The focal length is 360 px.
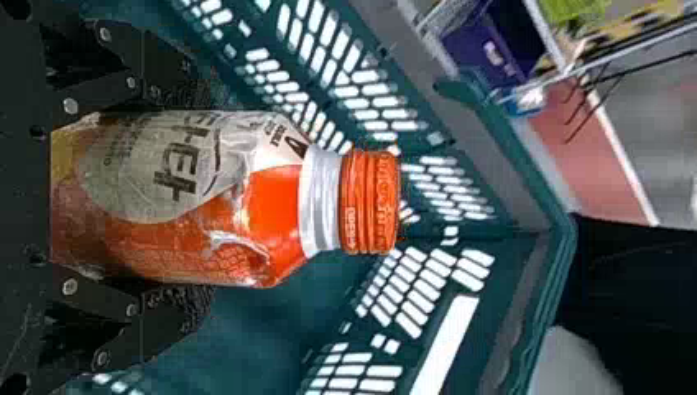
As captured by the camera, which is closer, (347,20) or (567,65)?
(347,20)

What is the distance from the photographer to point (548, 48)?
1578 mm

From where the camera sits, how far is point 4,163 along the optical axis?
0.08 m

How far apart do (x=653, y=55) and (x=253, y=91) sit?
290.7 centimetres

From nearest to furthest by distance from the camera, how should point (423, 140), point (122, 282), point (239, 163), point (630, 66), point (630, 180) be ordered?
point (239, 163), point (122, 282), point (423, 140), point (630, 66), point (630, 180)

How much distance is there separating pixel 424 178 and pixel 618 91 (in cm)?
292.3

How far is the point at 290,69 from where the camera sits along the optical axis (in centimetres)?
32.9

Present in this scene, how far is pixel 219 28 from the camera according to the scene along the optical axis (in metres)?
0.34

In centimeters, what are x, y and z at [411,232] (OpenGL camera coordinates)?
(8.0, -4.6, -45.0)

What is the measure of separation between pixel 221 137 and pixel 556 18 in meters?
1.76

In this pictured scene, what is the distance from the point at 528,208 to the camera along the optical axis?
29.9 centimetres

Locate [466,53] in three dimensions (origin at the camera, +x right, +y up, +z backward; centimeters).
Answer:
(50.7, 61.5, -153.0)

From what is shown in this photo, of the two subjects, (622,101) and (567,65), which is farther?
(622,101)

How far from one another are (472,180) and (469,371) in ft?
0.51

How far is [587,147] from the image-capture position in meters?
2.68

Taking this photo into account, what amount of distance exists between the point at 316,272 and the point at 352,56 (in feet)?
0.87

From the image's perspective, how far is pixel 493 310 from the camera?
0.29 m

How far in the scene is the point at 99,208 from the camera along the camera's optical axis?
129mm

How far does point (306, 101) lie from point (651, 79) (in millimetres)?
3000

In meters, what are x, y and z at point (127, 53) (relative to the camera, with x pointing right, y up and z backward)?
(-0.077, 0.050, -0.123)

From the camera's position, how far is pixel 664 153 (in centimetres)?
267.2

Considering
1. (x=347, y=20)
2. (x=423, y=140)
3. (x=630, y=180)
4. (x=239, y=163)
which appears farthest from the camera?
(x=630, y=180)

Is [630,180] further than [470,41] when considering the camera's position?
Yes
